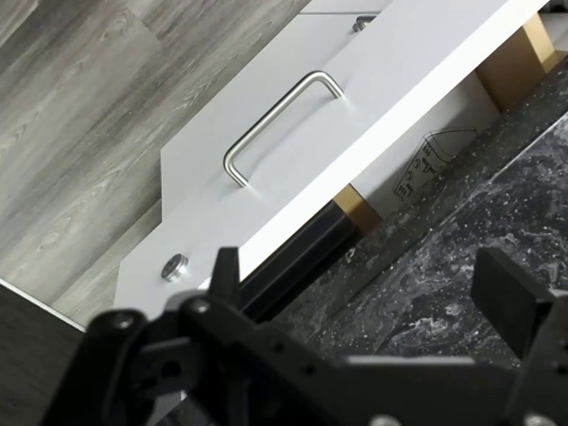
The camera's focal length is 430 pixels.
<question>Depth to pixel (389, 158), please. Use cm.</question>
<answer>~44.3 cm</answer>
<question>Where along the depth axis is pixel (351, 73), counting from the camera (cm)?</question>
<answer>~38.9 cm</answer>
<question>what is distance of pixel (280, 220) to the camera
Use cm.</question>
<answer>~29.9 cm</answer>
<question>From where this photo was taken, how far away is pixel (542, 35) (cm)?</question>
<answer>~34.0 cm</answer>
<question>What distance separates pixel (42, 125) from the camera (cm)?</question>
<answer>~90.5 cm</answer>
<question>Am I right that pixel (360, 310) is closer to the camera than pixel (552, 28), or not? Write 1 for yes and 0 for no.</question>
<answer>1</answer>
